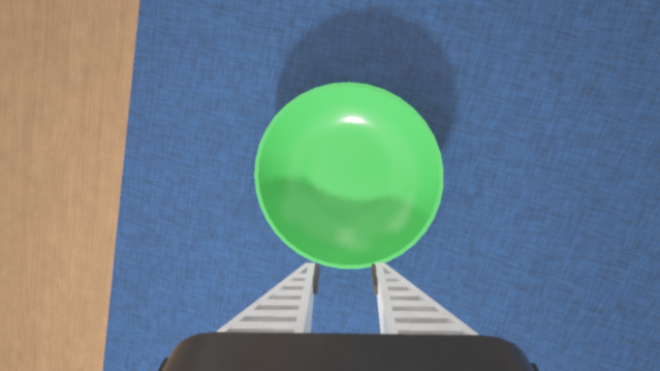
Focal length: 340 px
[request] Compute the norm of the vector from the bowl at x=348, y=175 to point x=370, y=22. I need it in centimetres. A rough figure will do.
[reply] 12 cm.
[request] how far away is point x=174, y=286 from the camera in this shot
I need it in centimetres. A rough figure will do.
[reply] 34 cm.
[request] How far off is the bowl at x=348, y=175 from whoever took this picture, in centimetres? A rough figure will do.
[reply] 29 cm.
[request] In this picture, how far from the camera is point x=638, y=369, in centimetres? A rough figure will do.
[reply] 29 cm.
